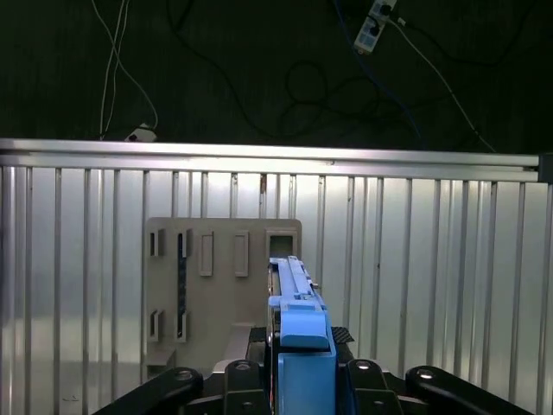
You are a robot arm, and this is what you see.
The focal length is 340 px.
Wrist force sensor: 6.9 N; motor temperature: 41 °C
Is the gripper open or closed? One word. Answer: Closed
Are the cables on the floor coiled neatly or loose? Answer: Lying loose
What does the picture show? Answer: A gripper holds a blue object over a ribbed metal table with a grey slotted fixture on it, and cables lie on the dark floor beyond.
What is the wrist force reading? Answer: 6.9 N
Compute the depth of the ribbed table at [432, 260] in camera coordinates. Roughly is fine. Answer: Its depth is about 47 cm.
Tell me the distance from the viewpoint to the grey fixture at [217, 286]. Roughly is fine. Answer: About 46 cm from the camera.
